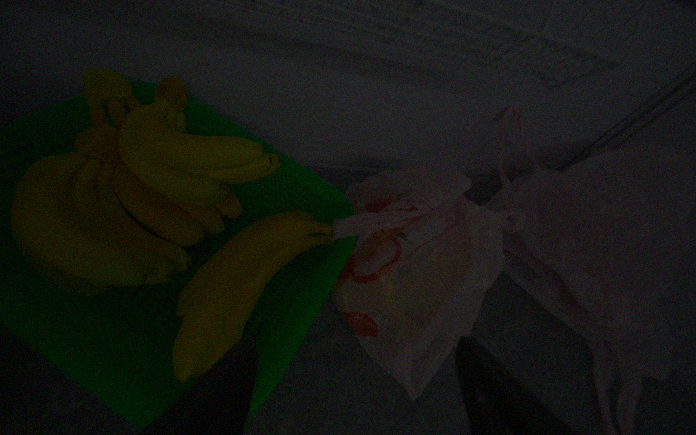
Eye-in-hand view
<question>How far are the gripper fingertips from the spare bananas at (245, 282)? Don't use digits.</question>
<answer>eight inches</answer>
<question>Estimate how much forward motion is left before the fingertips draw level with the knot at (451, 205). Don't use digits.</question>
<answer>eight inches</answer>
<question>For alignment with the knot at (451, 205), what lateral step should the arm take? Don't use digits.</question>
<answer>five inches to the right</answer>
